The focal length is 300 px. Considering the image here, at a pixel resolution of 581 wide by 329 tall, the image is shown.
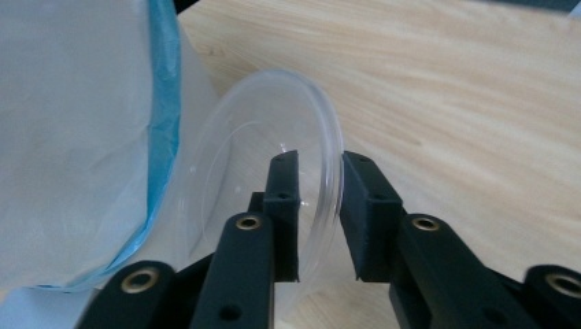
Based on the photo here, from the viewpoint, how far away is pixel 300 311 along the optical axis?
0.176 metres

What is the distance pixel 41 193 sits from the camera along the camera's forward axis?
0.361ft

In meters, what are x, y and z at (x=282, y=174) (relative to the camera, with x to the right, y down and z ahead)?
(-0.002, 0.003, 0.090)

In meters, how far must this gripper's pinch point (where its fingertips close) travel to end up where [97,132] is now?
0.085

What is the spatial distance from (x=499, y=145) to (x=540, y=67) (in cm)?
8.9

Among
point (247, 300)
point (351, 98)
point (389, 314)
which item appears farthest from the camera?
point (351, 98)

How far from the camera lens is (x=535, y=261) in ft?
0.534

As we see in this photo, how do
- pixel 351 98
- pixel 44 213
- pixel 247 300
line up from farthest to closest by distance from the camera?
pixel 351 98 → pixel 44 213 → pixel 247 300

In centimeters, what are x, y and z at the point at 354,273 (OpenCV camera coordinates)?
(3.9, 6.7, 18.1)

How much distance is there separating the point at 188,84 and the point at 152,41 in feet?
0.172

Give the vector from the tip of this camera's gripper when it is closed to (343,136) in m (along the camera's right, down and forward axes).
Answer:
(0.035, -0.029, 0.132)

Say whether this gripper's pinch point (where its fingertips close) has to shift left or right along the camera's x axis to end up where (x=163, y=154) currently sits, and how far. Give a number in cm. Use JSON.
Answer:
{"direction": "left", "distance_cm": 7.3}

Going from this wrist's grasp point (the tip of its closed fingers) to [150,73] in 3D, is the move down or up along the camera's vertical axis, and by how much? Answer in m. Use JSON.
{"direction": "up", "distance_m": 0.045}

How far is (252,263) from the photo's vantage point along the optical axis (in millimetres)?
59

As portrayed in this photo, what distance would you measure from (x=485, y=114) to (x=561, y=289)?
0.205 metres

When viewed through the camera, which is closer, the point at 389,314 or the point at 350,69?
the point at 389,314

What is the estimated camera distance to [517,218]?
7.00 inches

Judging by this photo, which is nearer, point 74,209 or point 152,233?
point 74,209

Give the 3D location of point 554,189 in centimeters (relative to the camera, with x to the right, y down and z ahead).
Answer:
(16.3, 1.6, 18.2)

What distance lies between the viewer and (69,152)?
0.110 meters

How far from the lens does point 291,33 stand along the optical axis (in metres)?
0.351

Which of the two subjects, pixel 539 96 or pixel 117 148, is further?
pixel 539 96

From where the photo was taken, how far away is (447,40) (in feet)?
0.922

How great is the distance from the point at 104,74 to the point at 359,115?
0.635 feet

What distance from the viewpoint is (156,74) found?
13.8cm

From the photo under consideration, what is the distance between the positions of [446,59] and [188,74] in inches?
8.79

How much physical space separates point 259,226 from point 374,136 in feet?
0.610
